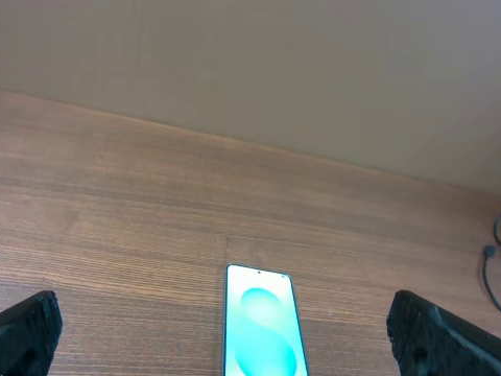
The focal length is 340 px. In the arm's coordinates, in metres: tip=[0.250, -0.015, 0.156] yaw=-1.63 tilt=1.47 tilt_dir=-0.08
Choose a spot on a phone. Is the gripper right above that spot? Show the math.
Phone: pixel (260, 320)
Spot straight below the gripper: below the image
Gap right in the image ≈ 0.075 m
Gap up in the image ≈ 0.129 m
Image right, in the arm's axes = (cos(yaw), sin(yaw)) = (cos(-1.63), sin(-1.63)) = (-0.059, -0.998)
Image up, in the arm's axes = (-sin(yaw), cos(yaw)) = (0.998, -0.059)
Move = gap right × image right + gap up × image up = 0.075 × (-0.059, -0.998) + 0.129 × (0.998, -0.059) = (0.124, -0.082) m
New position = tip + move = (0.250, -0.015) + (0.124, -0.082) = (0.374, -0.097) m
Length of the move = √(0.124² + (-0.082)²) = 0.149 m
Lined up (within 0.02 m)? 0.149 ≥ 0.02, so no
